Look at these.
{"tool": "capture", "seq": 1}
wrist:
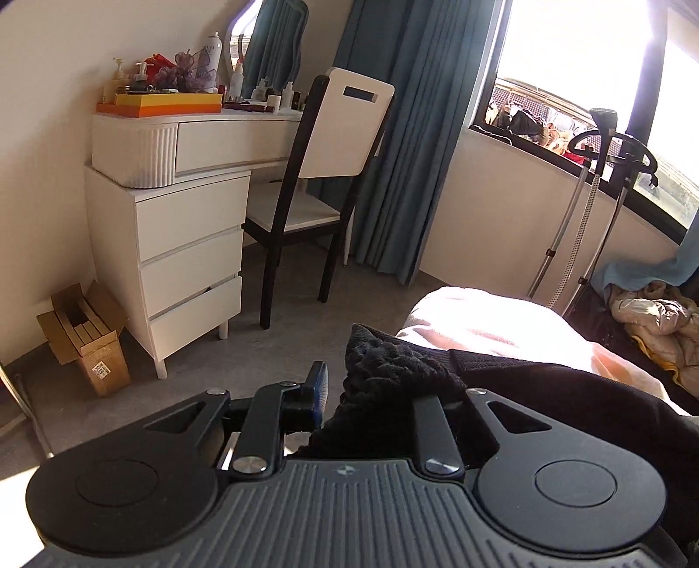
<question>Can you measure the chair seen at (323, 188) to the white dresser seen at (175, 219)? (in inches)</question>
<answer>40.3</answer>
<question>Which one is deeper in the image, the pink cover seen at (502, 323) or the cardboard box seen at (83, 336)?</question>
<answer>cardboard box</answer>
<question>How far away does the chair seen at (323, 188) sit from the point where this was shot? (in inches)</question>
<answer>62.5</answer>
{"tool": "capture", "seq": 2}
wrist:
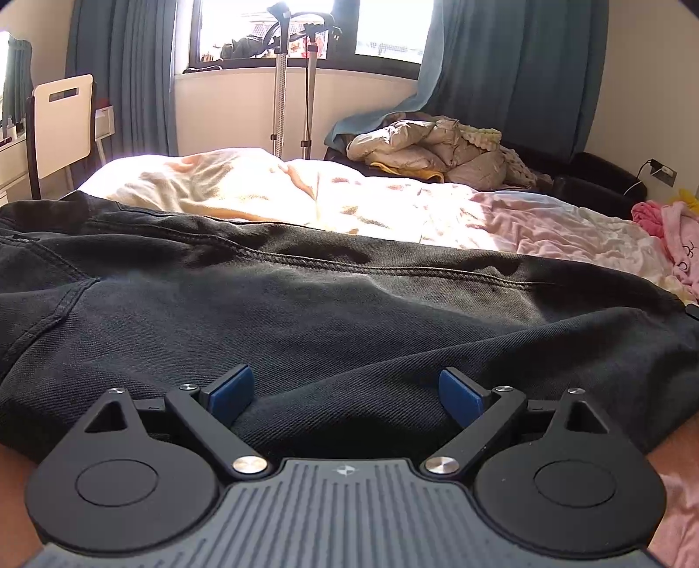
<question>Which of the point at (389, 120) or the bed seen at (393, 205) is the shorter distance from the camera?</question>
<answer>bed seen at (393, 205)</answer>
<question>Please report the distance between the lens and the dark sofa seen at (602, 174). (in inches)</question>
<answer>52.2</answer>
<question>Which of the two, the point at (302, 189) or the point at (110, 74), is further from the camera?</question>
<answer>point at (110, 74)</answer>
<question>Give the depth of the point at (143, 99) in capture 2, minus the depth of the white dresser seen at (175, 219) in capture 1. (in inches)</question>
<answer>20.5</answer>
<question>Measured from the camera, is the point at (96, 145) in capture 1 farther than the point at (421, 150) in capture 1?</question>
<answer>No</answer>
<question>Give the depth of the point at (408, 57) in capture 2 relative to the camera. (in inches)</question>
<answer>56.1</answer>
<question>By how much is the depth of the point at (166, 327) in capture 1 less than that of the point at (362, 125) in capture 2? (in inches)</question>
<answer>20.2</answer>
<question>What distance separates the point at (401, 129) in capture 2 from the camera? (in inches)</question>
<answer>41.2</answer>
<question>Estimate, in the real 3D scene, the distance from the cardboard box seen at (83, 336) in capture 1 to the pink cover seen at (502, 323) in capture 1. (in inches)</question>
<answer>39.0</answer>
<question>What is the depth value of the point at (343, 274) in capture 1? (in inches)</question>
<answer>64.7</answer>
